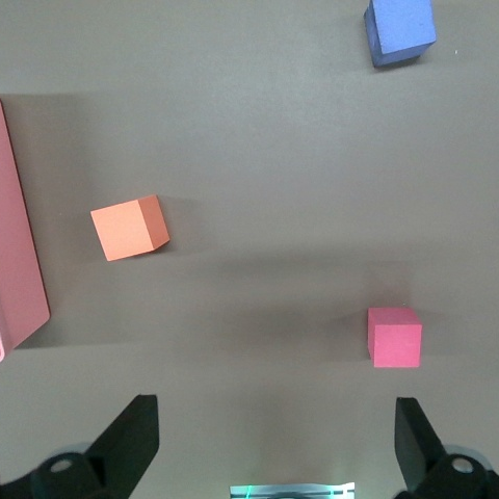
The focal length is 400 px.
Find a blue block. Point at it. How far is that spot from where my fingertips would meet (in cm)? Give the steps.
Where the fingertips would meet: pixel (278, 406), depth ≈ 16.4 cm
Blue block: pixel (398, 25), depth ≈ 41.8 cm
Ahead = object depth - fingertip depth = 41.8 - 16.4 = 25.4 cm
Right of the fingertips ≈ 11.0 cm
Down from the fingertips ≈ -30.1 cm
Total distance = √(ahead² + right² + down²) = √(25.4² + 11.0² + (-30.1)²) = 40.9 cm
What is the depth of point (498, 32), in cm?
47.3
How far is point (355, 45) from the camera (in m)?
0.478
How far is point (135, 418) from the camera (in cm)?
12.9
